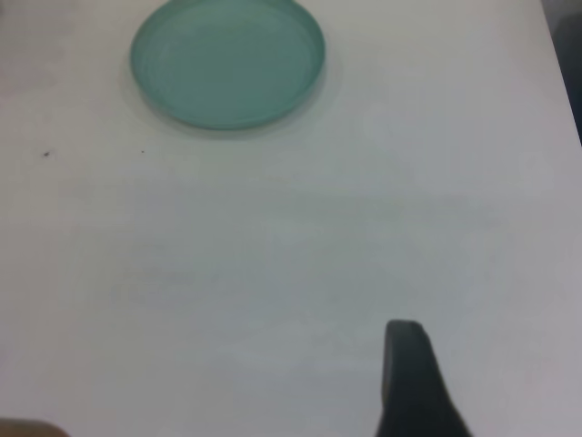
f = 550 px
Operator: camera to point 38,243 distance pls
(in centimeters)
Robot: 49 cm
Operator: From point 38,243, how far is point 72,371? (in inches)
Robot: 5 in
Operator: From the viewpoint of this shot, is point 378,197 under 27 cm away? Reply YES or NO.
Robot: NO
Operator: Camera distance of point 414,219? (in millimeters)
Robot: 500 mm
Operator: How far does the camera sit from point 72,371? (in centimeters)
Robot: 44 cm
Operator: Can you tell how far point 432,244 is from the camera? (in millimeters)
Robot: 487 mm
